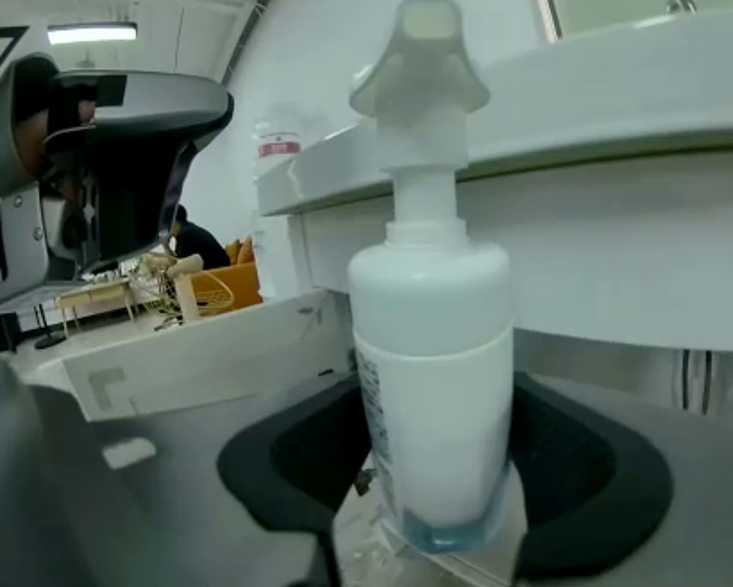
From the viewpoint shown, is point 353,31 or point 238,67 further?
point 238,67

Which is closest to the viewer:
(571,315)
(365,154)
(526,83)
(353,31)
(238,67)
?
(526,83)

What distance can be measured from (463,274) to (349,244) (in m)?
0.200

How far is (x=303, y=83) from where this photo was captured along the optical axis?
47.93 inches

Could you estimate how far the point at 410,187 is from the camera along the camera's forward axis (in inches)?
2.62

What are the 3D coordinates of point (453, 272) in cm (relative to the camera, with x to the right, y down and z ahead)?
(2.0, -0.5, 6.1)

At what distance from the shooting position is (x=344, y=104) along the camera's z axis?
96.7 cm

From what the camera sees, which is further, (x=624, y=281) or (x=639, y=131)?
(x=624, y=281)

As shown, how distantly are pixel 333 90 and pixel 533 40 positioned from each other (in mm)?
902

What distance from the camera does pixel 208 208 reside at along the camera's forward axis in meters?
3.382

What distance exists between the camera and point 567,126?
65 mm

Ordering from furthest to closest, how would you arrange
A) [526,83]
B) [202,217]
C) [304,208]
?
1. [202,217]
2. [304,208]
3. [526,83]

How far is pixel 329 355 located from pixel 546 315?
0.888 feet

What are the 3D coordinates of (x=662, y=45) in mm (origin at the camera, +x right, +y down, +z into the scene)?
(87, -75, 28)

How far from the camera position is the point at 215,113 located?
13.0 centimetres

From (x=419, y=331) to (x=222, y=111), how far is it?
162mm

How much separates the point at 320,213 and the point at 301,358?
0.168m

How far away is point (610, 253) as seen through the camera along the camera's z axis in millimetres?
87

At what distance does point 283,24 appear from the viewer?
1.324m

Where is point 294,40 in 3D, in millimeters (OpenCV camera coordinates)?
(-542, -1462, 1229)

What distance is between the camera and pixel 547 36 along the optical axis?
1.166 ft

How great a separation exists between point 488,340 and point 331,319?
0.282 metres

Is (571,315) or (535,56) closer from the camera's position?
(535,56)
